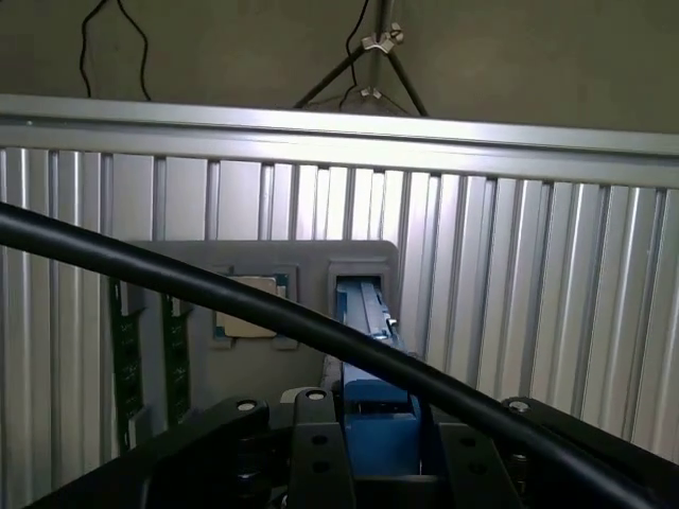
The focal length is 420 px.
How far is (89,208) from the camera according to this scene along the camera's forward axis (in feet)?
0.99

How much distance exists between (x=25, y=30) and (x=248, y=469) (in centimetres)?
150.5

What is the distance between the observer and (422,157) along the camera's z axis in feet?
0.97

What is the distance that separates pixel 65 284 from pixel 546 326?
14.08 inches

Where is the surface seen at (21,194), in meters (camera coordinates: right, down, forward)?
(-0.233, -0.047, 0.303)

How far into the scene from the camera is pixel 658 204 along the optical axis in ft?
0.96

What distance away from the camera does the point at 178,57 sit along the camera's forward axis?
1.14 metres

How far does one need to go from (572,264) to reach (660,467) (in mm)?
243

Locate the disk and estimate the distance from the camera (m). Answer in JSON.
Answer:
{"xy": [372, 415], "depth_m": 0.111}

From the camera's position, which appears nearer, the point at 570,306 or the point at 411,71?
the point at 570,306

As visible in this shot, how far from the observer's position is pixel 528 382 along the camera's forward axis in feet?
1.00

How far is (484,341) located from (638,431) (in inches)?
5.31

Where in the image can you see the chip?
(247, 326)

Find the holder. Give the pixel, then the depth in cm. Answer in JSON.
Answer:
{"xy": [265, 259], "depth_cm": 29.3}

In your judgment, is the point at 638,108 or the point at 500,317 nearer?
the point at 500,317

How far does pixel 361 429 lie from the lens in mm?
108

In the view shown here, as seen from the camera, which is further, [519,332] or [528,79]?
[528,79]

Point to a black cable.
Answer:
[160,275]

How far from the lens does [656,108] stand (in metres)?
1.12

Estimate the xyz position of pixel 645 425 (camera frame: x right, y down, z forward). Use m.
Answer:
(0.228, 0.124, 0.307)

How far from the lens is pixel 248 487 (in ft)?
0.33
